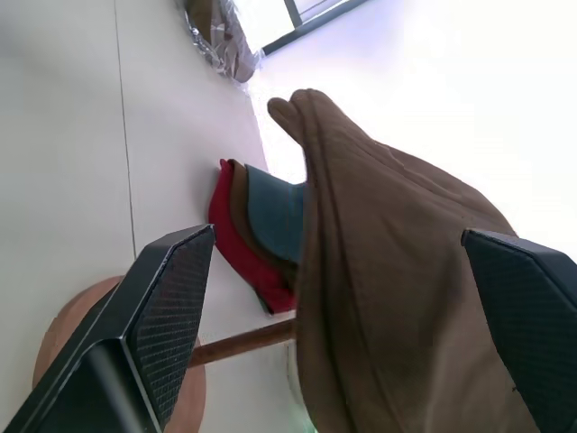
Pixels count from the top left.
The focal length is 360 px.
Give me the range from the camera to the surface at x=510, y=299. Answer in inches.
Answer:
3.2 inches
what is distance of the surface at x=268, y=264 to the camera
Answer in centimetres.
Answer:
47.1 centimetres
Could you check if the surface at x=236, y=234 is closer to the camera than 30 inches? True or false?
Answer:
true
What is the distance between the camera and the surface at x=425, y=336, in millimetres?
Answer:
99 millimetres
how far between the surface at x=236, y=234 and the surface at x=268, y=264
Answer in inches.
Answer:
2.4 inches
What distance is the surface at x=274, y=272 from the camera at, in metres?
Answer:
0.481 metres
